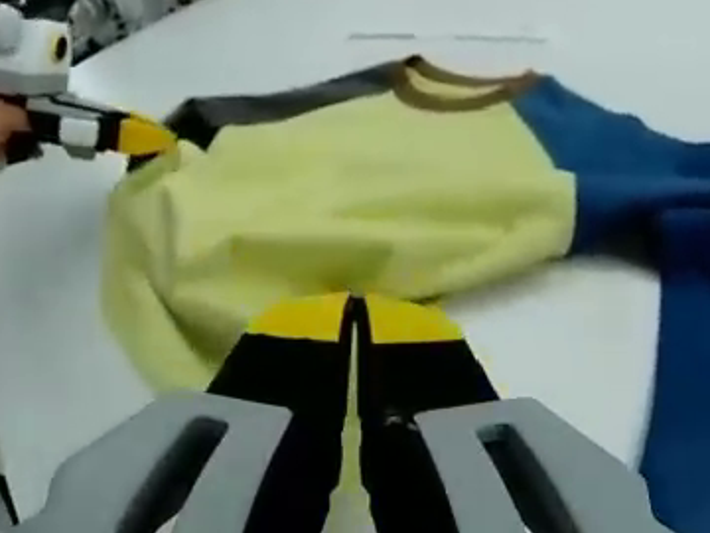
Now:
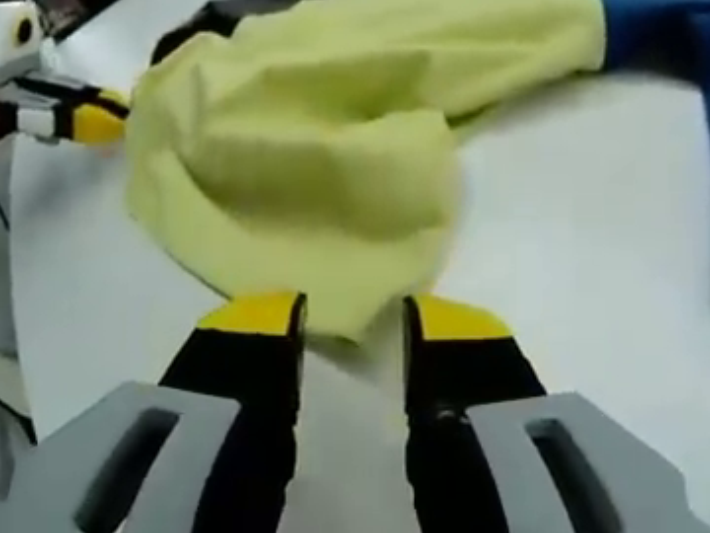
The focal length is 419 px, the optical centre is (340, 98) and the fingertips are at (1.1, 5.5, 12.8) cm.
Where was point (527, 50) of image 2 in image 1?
[493, 238]
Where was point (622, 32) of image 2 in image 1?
[591, 220]
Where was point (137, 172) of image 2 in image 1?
[110, 282]
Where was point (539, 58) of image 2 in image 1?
[504, 248]
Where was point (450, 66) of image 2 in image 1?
[415, 254]
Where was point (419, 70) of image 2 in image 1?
[384, 259]
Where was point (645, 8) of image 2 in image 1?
[618, 198]
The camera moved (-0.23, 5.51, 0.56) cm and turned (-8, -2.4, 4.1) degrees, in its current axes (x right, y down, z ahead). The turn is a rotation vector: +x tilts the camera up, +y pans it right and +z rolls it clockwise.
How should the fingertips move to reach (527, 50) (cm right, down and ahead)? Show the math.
In image 1: (493, 238)
Lens distortion: too large to triangulate
Depth ≈ 17.7 cm
Right of the camera ≈ 8.5 cm
Down from the camera ≈ -2.2 cm
Offset = (right, down, depth) − fingertips = (8.5, -2.2, 17.7) − (1.1, 5.5, 12.8) = (7.4, -7.7, 4.9) cm
Between the fingers? no
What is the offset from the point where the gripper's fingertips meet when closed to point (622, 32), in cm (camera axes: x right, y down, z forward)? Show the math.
In image 1: (591, 220)
Lens distortion: too large to triangulate
Depth ≈ 15.8 cm
Right of the camera ≈ 12.8 cm
Down from the camera ≈ -3.0 cm
Offset = (right, down, depth) − fingertips = (12.8, -3.0, 15.8) − (1.1, 5.5, 12.8) = (11.7, -8.5, 3.0) cm
Between the fingers? no
